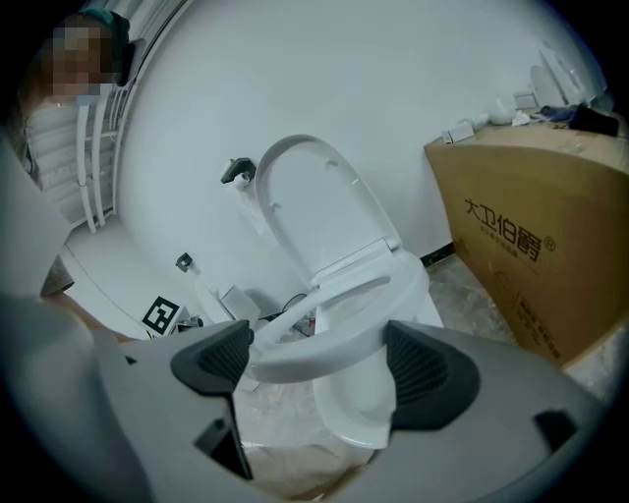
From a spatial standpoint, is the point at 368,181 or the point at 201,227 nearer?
the point at 368,181

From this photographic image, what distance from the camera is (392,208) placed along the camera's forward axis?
26.61 inches

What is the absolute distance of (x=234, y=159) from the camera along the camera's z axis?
2.249ft

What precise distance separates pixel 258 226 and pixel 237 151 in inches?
17.06

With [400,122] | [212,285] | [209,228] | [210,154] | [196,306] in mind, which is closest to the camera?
[400,122]

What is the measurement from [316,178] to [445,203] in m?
0.648

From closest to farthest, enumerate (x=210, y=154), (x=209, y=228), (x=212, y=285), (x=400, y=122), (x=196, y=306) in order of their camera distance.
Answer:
(x=400, y=122)
(x=210, y=154)
(x=209, y=228)
(x=212, y=285)
(x=196, y=306)

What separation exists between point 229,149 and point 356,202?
741 mm

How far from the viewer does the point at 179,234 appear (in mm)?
1078

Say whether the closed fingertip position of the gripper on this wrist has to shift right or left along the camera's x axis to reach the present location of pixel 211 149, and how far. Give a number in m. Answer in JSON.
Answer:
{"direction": "left", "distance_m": 0.583}

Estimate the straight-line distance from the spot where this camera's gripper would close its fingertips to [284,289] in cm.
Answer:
108.4

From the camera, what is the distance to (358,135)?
1.764 ft

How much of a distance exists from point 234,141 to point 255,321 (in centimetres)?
117.9

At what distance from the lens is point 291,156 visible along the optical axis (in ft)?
1.558

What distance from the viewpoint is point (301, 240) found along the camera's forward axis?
57.7 cm

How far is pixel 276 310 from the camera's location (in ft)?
4.344

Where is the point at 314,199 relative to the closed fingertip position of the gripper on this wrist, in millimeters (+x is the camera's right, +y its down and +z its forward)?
(14, -232, 406)

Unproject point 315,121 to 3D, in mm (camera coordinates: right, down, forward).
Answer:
(13, -572, 536)

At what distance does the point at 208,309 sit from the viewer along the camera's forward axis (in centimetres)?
90.6

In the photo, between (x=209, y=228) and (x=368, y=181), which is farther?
(x=209, y=228)

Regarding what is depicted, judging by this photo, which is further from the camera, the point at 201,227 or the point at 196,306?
the point at 196,306

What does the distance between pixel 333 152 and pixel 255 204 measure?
1.567 feet

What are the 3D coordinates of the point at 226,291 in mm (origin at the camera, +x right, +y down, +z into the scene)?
(-616, 293, 953)

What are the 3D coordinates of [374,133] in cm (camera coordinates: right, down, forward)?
(26.9, -50.9, 51.8)

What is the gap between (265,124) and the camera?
1.868 ft

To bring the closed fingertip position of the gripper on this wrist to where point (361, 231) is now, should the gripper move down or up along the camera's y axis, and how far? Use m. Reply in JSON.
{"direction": "up", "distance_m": 0.120}

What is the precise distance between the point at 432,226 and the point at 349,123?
0.666 meters
